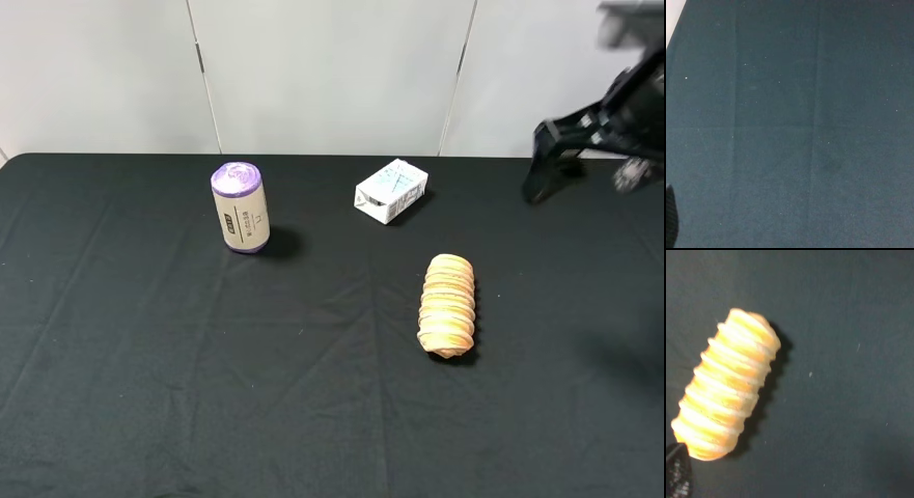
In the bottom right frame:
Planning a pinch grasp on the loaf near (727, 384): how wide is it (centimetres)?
6.4 cm
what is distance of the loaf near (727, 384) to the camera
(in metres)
0.279 m
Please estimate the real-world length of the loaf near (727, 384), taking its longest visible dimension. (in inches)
5.7 in
